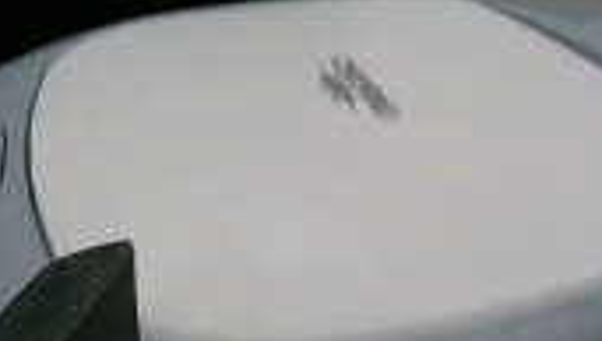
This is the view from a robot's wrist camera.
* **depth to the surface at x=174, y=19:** 25.5 cm
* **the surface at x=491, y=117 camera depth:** 17.9 cm
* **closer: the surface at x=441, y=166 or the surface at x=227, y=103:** the surface at x=441, y=166
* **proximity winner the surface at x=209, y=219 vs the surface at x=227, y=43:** the surface at x=209, y=219
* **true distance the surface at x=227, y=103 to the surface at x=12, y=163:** 5.4 cm
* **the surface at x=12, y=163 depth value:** 17.0 cm
